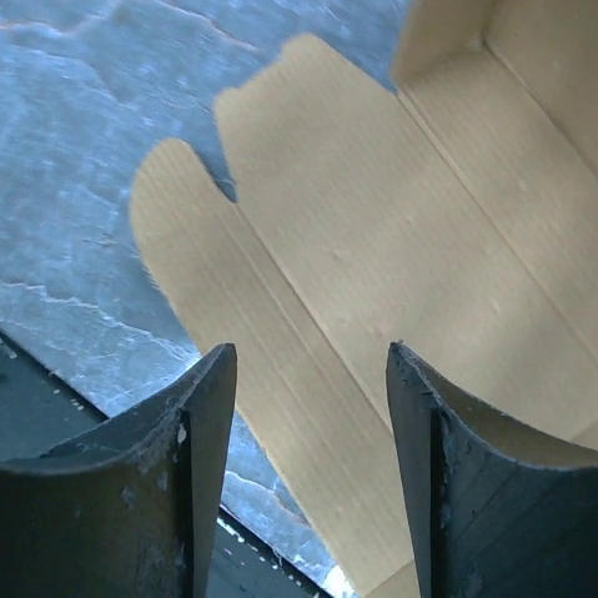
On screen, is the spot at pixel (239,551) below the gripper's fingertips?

Yes.

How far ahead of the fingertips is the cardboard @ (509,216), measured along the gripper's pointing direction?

The cardboard @ (509,216): 8.4 cm.

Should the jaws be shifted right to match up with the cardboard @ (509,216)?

Yes.

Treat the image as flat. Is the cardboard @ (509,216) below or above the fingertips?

The cardboard @ (509,216) appears above the fingertips in the image.

